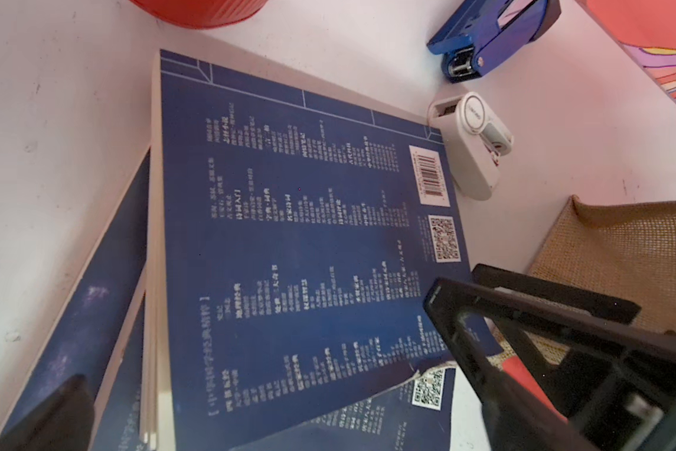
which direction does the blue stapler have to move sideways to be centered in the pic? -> left
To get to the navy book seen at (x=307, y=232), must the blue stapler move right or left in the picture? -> left
